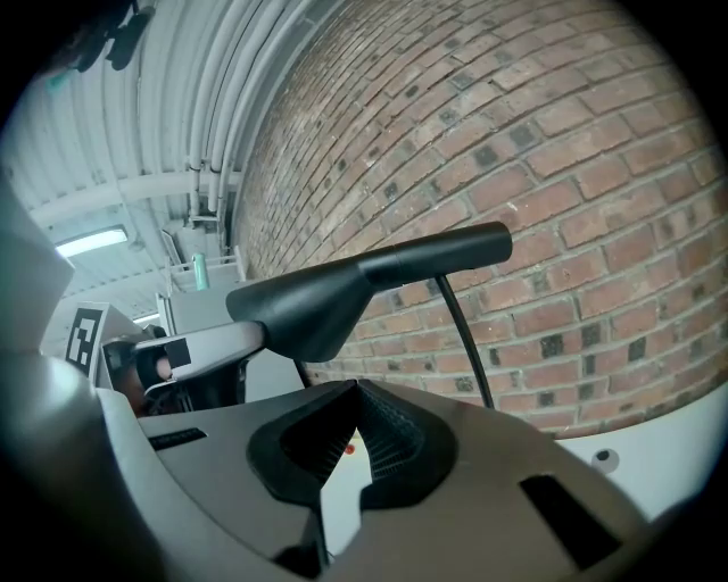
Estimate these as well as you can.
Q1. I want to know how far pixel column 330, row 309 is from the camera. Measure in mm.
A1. Approximately 150mm.

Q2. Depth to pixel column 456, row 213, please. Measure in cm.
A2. Depth: 27.5cm.

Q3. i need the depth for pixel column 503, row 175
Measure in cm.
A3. That's 20.3cm.

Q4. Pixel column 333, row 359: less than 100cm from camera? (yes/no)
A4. yes

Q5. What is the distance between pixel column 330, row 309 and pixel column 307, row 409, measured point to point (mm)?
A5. My estimate is 91mm.

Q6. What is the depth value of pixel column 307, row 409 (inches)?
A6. Maybe 2.6in.

